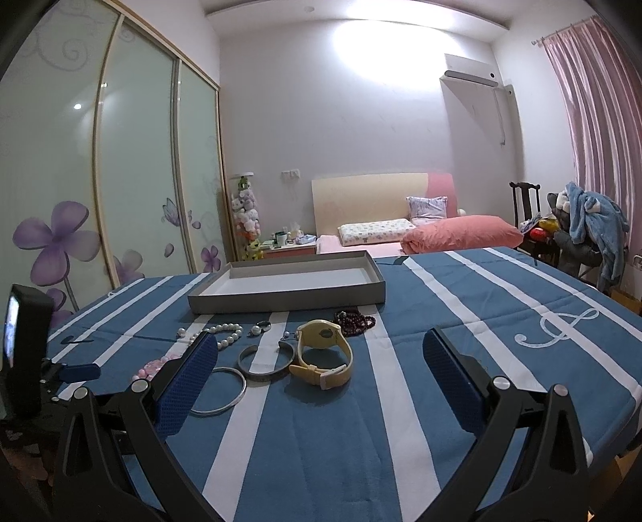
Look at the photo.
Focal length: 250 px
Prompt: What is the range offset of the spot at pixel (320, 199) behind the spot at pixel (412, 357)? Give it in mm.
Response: About 2092 mm.

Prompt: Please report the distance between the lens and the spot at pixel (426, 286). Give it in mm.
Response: It's roughly 401 mm from the lens.

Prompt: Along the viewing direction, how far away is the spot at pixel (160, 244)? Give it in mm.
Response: 1315 mm from the camera.

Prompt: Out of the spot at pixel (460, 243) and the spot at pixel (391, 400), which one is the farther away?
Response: That's the spot at pixel (460, 243).

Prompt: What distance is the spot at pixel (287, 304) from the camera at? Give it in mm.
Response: 369 mm.

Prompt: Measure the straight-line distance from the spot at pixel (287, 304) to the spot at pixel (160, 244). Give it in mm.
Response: Best guess: 1350 mm.

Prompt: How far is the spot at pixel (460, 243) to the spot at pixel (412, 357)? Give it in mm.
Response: ~1174 mm

